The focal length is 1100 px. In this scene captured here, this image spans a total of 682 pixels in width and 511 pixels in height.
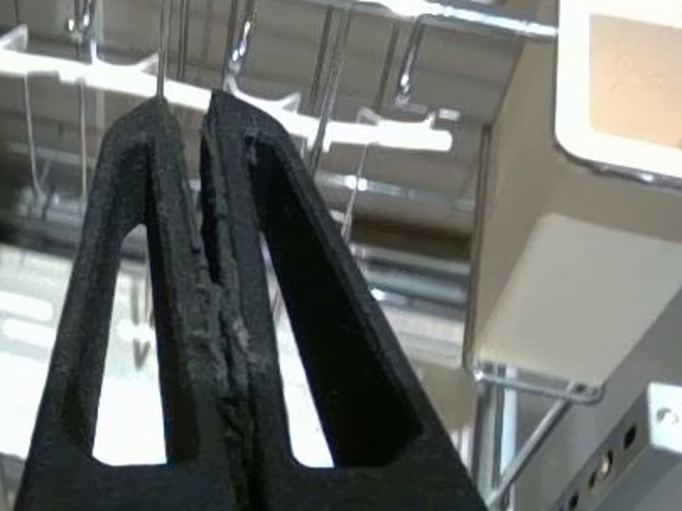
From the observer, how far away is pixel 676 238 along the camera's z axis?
17.25 inches

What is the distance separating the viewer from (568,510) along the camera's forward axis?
2.231 ft

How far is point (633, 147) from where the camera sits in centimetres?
39.6

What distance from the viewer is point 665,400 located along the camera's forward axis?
58.4 centimetres

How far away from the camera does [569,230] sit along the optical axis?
44.3cm

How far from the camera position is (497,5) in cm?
48.8

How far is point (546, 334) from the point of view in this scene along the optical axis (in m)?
0.506

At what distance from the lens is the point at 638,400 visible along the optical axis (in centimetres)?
59.6
